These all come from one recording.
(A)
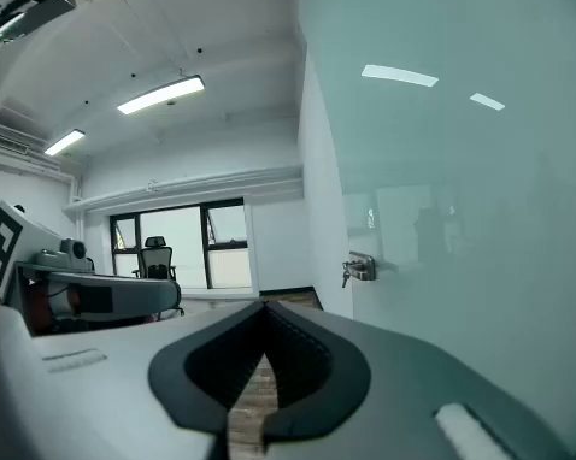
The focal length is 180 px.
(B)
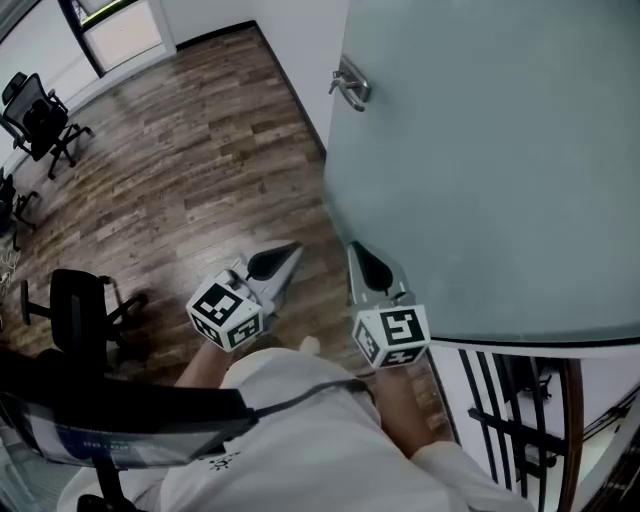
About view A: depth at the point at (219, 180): 227 centimetres
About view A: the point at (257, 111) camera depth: 218 centimetres
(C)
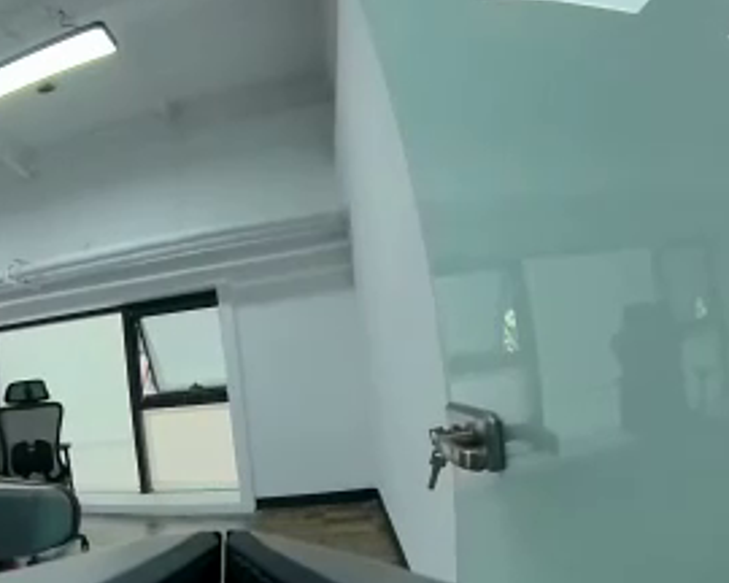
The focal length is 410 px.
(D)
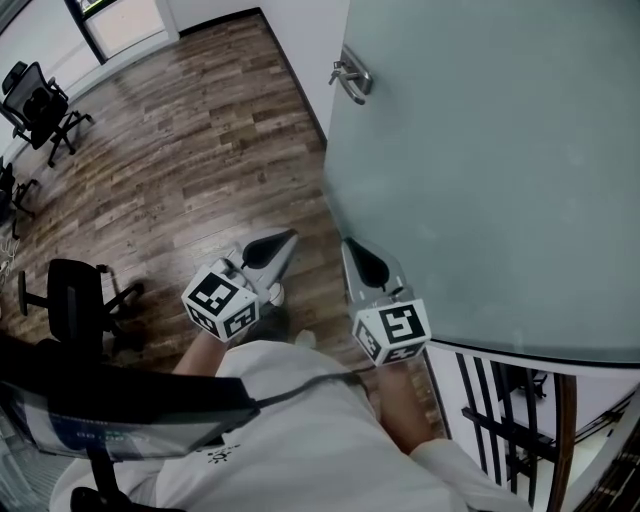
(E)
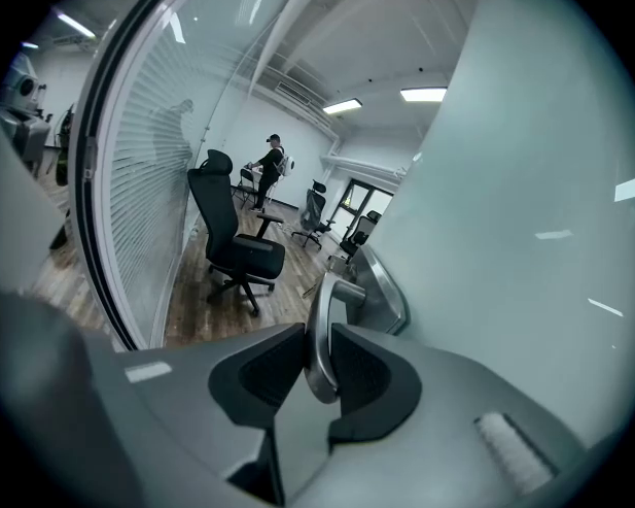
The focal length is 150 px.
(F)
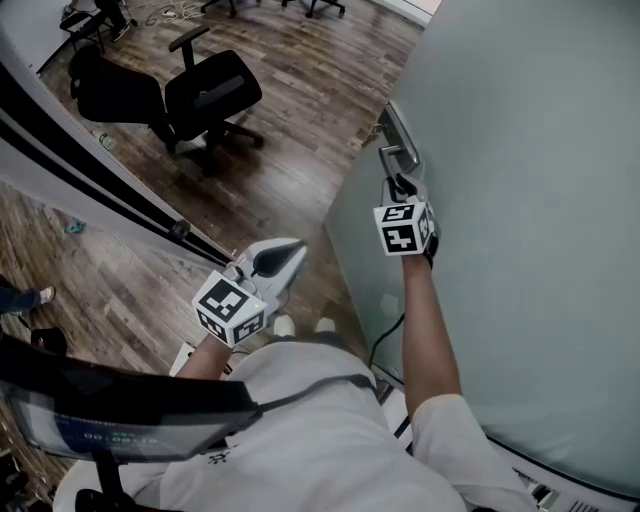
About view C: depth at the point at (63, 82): 204 centimetres
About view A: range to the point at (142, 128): 206 centimetres
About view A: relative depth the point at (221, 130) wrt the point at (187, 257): -39 centimetres
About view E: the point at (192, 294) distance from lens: 94 centimetres
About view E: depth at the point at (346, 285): 15 centimetres
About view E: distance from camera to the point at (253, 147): 284 centimetres
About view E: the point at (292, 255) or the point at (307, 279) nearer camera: the point at (307, 279)
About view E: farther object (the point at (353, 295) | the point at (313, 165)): the point at (313, 165)
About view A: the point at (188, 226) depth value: 254 centimetres
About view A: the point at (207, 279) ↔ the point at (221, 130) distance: 222 centimetres
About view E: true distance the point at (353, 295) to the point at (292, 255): 204 centimetres
